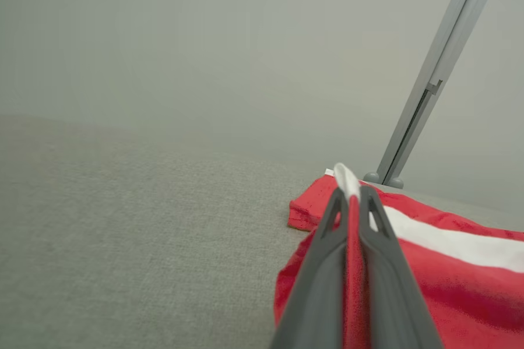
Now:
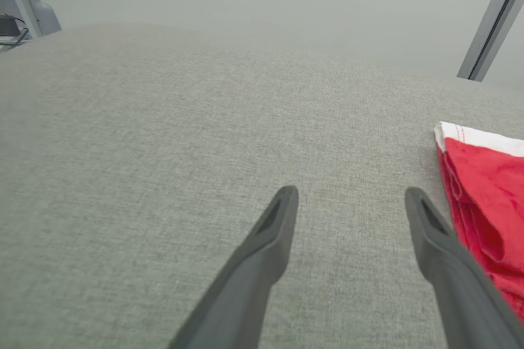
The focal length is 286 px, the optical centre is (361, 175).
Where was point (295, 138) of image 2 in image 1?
[186, 303]
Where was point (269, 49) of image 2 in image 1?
[177, 165]
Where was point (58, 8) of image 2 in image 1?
out of view
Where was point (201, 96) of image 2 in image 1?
[75, 243]
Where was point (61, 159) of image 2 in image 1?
out of view
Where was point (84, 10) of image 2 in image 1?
out of view
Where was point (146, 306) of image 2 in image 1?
out of view
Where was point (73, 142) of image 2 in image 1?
out of view
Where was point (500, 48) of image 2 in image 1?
[414, 146]
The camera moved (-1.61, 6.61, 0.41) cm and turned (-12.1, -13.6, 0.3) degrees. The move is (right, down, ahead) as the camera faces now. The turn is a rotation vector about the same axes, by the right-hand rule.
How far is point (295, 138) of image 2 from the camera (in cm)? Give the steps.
Match in image 1: (186, 303)
Lens distortion: small
With the camera's turn undone = (186, 303) rotated by (12.1, 13.6, -0.3) degrees = (277, 227)
Shift in y = 227 - 138 = 89 px
Pixels from centre = 227 - 175 = 52 px
Depth = (focal length × move down - pixels from centre × move ahead) / shift = (286 × 6.61 - 52 × 0.41) / 89 = (1890.46 - 21.32) / 89 = 1869.14 / 89 = 21.0 cm
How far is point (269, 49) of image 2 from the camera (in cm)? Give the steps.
Match in image 1: (177, 165)
Lens distortion: small
With the camera's turn undone = (177, 165) rotated by (12.1, 13.6, -0.3) degrees = (258, 108)
Shift in y = 108 - 49 = 59 px
Pixels from centre = 108 - 175 = -67 px
Depth = (focal length × move down - pixels from centre × move ahead) / shift = (286 × 6.61 - (-67) × 0.41) / 59 = (1890.46 - (-27.47)) / 59 = 1917.93 / 59 = 32.5 cm
